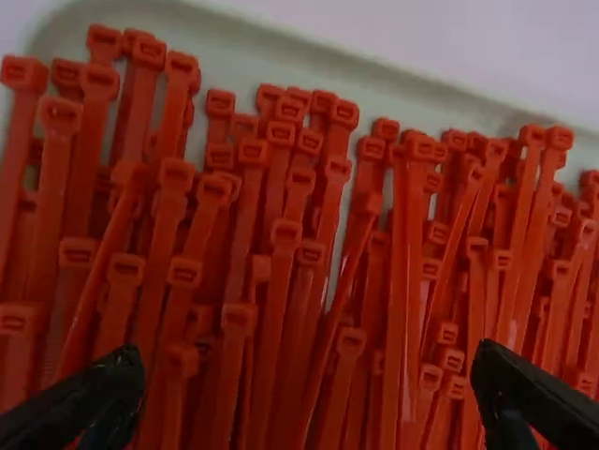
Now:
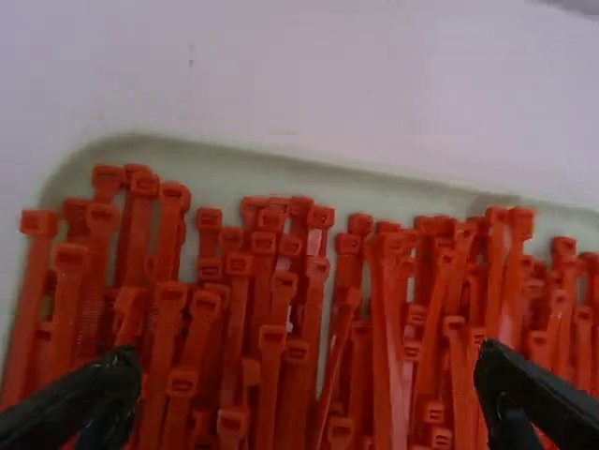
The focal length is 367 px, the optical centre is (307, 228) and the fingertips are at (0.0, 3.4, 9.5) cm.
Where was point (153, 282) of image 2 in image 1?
[156, 159]
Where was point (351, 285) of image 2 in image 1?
[373, 191]
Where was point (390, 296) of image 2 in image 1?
[414, 208]
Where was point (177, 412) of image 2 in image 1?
[177, 303]
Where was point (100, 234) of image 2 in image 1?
[96, 100]
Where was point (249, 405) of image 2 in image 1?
[256, 302]
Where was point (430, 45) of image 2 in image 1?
out of view
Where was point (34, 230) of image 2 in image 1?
[18, 80]
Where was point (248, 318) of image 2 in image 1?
[260, 211]
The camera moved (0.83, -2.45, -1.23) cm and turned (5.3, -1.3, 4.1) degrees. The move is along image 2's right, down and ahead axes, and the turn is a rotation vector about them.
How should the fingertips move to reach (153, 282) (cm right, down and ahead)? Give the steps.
Match in image 1: (156, 159)
Lens distortion: small
With the camera's turn undone = (156, 159) rotated by (-5.3, 1.3, -4.1) degrees = (164, 204)
Disparity in y = 204 − 282 = -78 px
Pixels from centre = 204 − 228 = -24 px
Depth = (focal length × move down − pixels from centre × move ahead) / disparity = (367 × (-2.45) − (-24) × (-1.23)) / (-78) = (-899.15 − 29.52) / (-78) = -928.67 / (-78) = 11.9 cm
Right of the camera = (x − centre x) × depth / focal length = (153 − 307) × 11.9 / 367 = -5.0 cm
Down from the camera = (y − centre y) × depth / focal length = (282 − 228) × 11.9 / 367 = 1.8 cm
From the fingertips = (right, down, depth) − fingertips = (-5.0, 1.8, 11.9) − (0.0, 3.4, 9.5) = (-5.0, -1.6, 2.4) cm
Between the fingers? no
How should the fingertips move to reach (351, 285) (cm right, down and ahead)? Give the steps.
Match in image 1: (373, 191)
Lens distortion: small
With the camera's turn undone = (373, 191) rotated by (-5.3, 1.3, -4.1) degrees = (380, 220)
Disparity in y = 220 − 285 = -65 px
Pixels from centre = 220 − 228 = -8 px
Depth = (focal length × move down − pixels from centre × move ahead) / disparity = (367 × (-2.45) − (-8) × (-1.23)) / (-65) = (-899.15 − 9.84) / (-65) = -908.99 / (-65) = 14.0 cm
Right of the camera = (x − centre x) × depth / focal length = (351 − 307) × 14.0 / 367 = 1.7 cm
Down from the camera = (y − centre y) × depth / focal length = (285 − 228) × 14.0 / 367 = 2.2 cm
From the fingertips = (right, down, depth) − fingertips = (1.7, 2.2, 14.0) − (0.0, 3.4, 9.5) = (1.7, -1.2, 4.5) cm
Between the fingers? no
